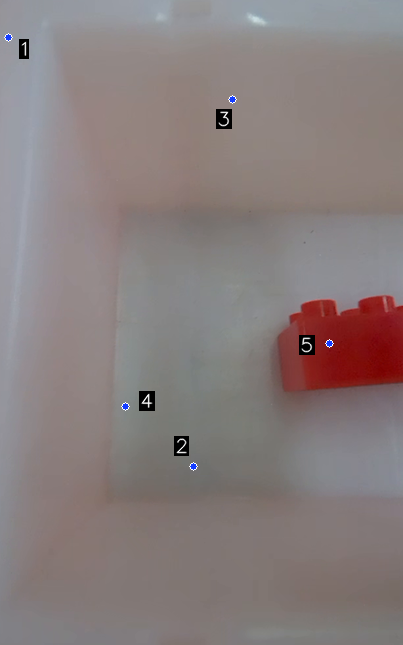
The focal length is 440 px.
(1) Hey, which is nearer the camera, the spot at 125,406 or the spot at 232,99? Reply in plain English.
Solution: I'd say the spot at 232,99.
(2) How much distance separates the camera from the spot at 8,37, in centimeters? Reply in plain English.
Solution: 8.2 centimeters, roughly.
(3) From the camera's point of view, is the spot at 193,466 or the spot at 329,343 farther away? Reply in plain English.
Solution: It's the spot at 193,466.
